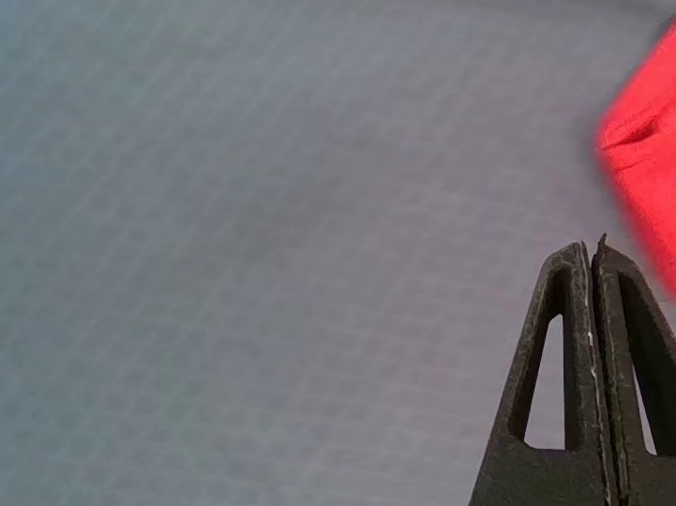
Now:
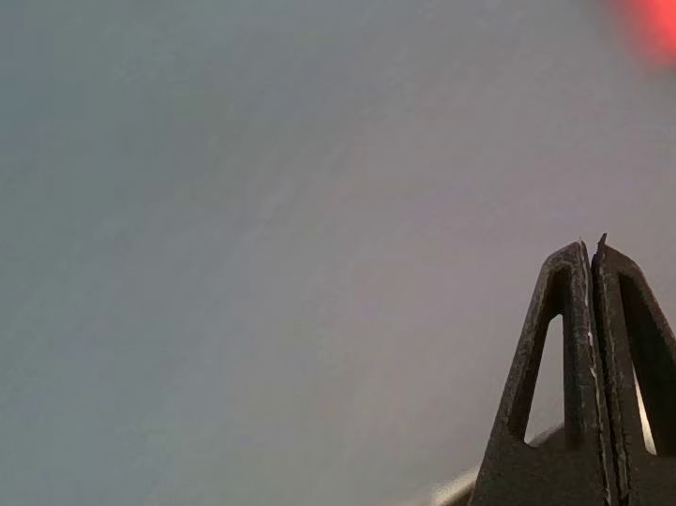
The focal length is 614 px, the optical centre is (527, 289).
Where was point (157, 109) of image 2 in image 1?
[169, 419]
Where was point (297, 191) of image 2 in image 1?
[303, 490]
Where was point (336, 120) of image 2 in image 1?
[345, 411]
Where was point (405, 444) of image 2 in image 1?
out of view
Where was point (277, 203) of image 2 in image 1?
[283, 504]
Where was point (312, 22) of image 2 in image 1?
[324, 314]
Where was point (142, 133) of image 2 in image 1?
[153, 445]
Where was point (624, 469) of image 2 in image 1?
on the gripper
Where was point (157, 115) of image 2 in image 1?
[169, 425]
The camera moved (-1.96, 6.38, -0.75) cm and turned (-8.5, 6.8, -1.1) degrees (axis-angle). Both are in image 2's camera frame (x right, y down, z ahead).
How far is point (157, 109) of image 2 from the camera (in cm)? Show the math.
Match in image 1: (169, 419)
Lens distortion: small
Corrected for the turn = (169, 419) rotated by (8.5, -6.8, 1.1) degrees = (71, 325)
Disparity in y = 325 - 109 = 216 px
Pixels from centre = 325 - 289 = 36 px
Depth = (focal length * move down - pixels from centre * move ahead) / disparity = (614 * 6.38 - 36 * (-0.75)) / 216 = (3917.32 - (-27)) / 216 = 3944.32 / 216 = 18.3 cm
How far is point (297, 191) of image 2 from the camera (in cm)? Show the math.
Match in image 1: (303, 490)
Lens distortion: small
Corrected for the turn = (303, 490) rotated by (8.5, -6.8, 1.1) degrees = (223, 396)
Disparity in y = 396 - 191 = 205 px
Pixels from centre = 396 - 289 = 107 px
Depth = (focal length * move down - pixels from centre * move ahead) / disparity = (614 * 6.38 - 107 * (-0.75)) / 205 = (3917.32 - (-80.25)) / 205 = 3997.57 / 205 = 19.5 cm
